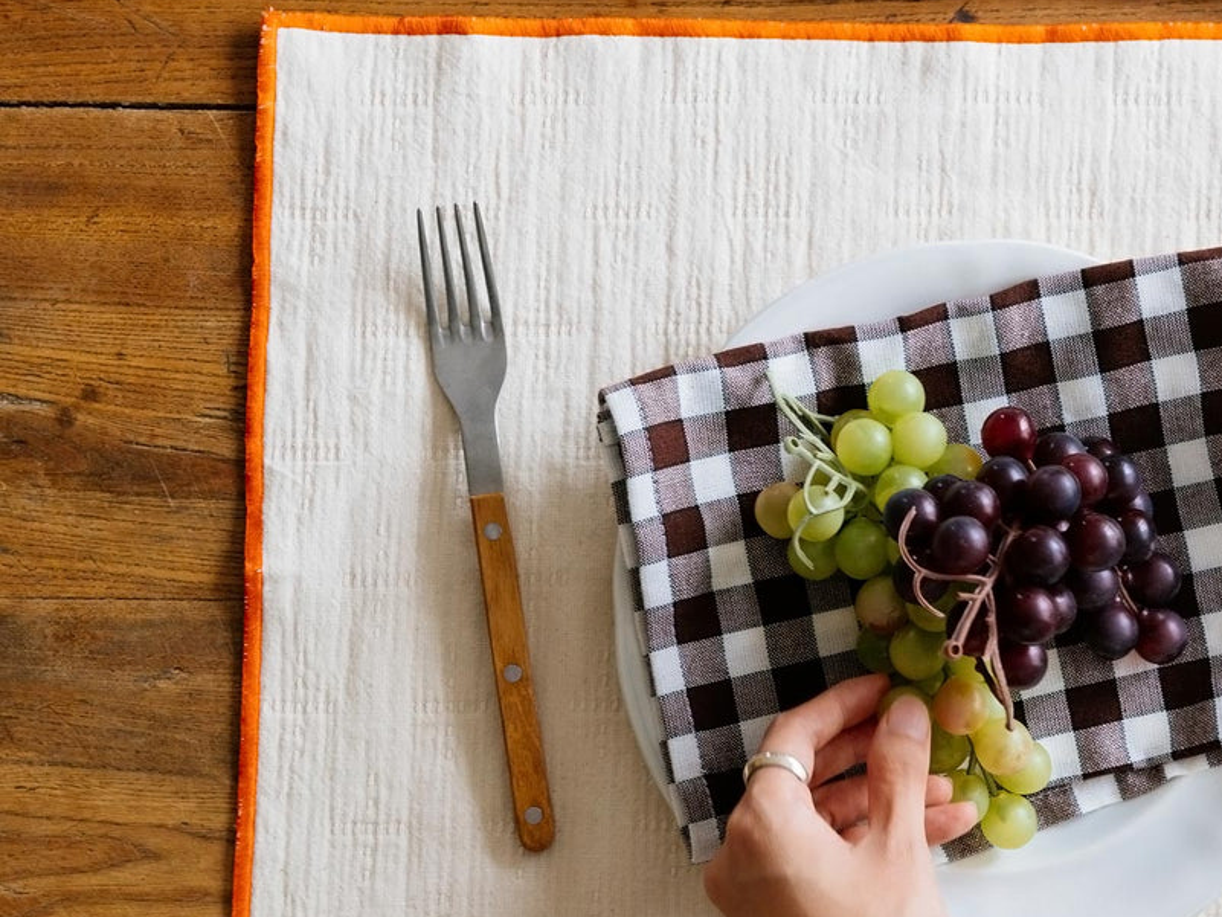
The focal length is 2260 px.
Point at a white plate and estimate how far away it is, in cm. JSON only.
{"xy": [1086, 852], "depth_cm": 73.0}
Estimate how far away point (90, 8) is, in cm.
78.6
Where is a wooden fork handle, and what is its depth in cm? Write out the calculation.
Location: (513, 672)
Endpoints: (487, 495), (539, 850)
Size in pixels = sqrt((539 - 487)**2 + (850 - 495)**2) = 359 px
Actual size ~ 12.0 cm
Depth = focal length * actual size / size in pixels = 2260 * 12.0 / 359 = 75.5 cm
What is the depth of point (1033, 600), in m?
0.659
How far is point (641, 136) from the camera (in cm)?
78.0
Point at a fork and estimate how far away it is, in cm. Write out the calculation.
Location: (487, 501)
Endpoints: (455, 205), (537, 847)
Size in pixels = sqrt((537 - 455)**2 + (847 - 205)**2) = 647 px
Actual size ~ 21.7 cm
Depth = focal length * actual size / size in pixels = 2260 * 21.7 / 647 = 75.8 cm
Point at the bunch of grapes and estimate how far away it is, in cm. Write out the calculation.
Location: (974, 571)
Endpoints: (780, 394), (1051, 772)
Size in pixels = sqrt((1051 - 780)**2 + (772 - 394)**2) = 465 px
Actual size ~ 14.0 cm
Depth = focal length * actual size / size in pixels = 2260 * 14.0 / 465 = 68.0 cm
